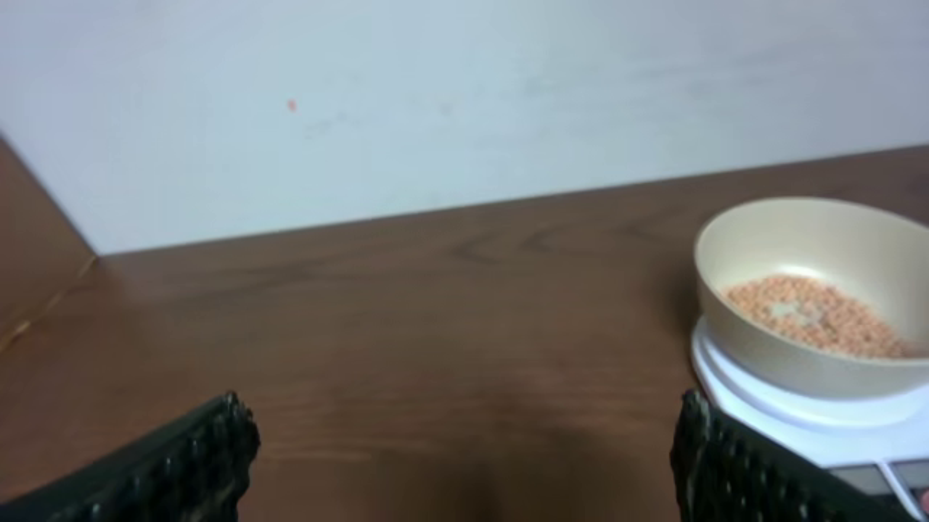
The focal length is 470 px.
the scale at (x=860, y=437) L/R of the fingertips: right
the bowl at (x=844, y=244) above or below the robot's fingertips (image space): above
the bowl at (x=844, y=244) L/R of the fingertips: right
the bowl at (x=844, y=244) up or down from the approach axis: down
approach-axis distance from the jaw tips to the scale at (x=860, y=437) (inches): 5.8
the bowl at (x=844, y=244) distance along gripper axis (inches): 10.3
